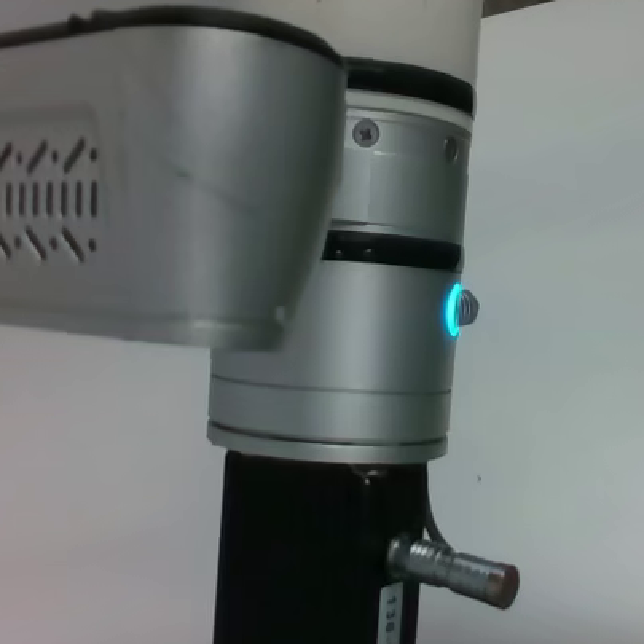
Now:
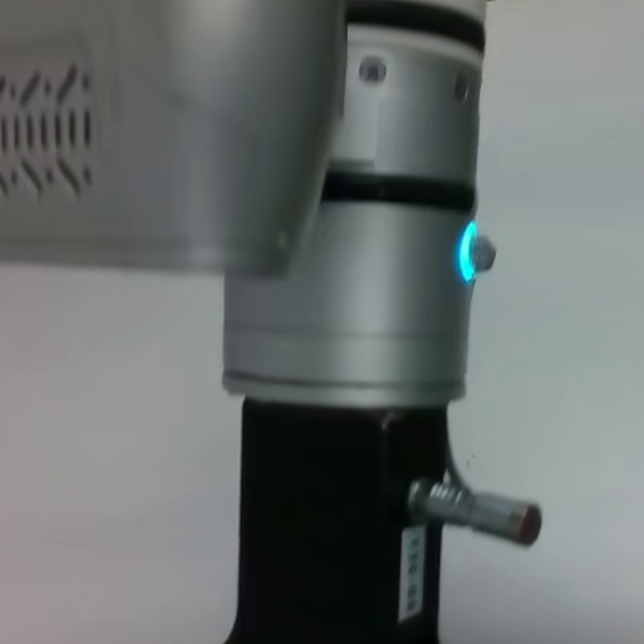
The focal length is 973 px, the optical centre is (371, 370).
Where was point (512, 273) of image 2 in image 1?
[509, 285]
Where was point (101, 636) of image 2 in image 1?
out of view
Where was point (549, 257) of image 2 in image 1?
[546, 269]
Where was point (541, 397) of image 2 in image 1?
[537, 411]
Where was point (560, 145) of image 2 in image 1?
[557, 157]
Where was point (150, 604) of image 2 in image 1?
[141, 618]
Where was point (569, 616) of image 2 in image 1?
[564, 632]
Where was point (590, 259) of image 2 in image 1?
[587, 271]
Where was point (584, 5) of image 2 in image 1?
[582, 16]
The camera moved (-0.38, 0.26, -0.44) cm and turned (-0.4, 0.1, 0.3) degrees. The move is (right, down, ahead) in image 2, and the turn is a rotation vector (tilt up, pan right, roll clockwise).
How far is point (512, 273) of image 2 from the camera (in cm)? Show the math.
Same point in image 1: (509, 285)
Lens distortion: small
Corrected for the turn = (509, 285) rotated by (0.4, -0.1, -0.3) degrees = (507, 277)
Parallax in x = 507 - 512 = -5 px, too small to triangulate
Depth ≈ 52.6 cm
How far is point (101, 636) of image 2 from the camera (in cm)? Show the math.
Same point in image 1: out of view, so can't triangulate
Depth ≈ 47.5 cm
